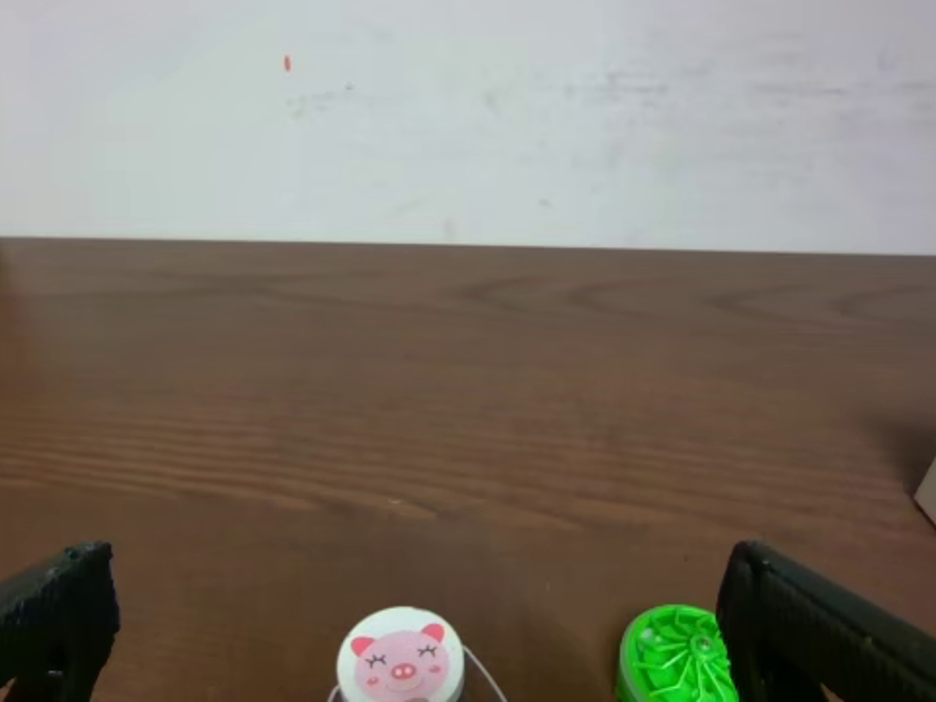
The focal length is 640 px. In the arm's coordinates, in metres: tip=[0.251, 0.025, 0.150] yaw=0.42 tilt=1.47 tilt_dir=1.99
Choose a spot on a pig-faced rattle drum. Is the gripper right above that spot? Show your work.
Pig-faced rattle drum: at (400, 652)
Going straight down, the gripper lands: below the picture
Offset right in the picture ≈ -0.006 m
Offset up in the picture ≈ 0.086 m
Picture right, in the arm's axes = (cos(yaw), sin(yaw)) = (cos(0.42), sin(0.42)) = (0.913, 0.408)
Picture up, in the arm's axes = (-sin(yaw), cos(yaw)) = (-0.408, 0.913)
Move = offset right × picture right + offset up × picture up = -0.006 × (0.913, 0.408) + 0.086 × (-0.408, 0.913) = (-0.041, 0.076) m
Goal = tip + move = (0.251, 0.025) + (-0.041, 0.076) = (0.210, 0.101) m
Length of the move = √((-0.041)² + 0.076²) = 0.086 m
Lined up (within 0.02 m)? 0.086 ≥ 0.02, so no
